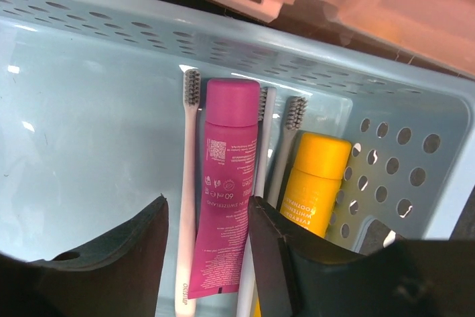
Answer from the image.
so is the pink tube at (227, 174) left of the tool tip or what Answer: No.
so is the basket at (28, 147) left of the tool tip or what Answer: Yes.
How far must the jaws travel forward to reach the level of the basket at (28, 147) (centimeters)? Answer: 4.4 centimeters.
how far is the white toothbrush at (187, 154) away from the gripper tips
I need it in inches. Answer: 1.5 inches.
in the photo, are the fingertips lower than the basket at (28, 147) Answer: Yes.
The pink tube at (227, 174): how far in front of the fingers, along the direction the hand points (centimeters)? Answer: 1.6 centimeters.
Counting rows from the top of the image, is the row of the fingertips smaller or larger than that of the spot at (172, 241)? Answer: Smaller.
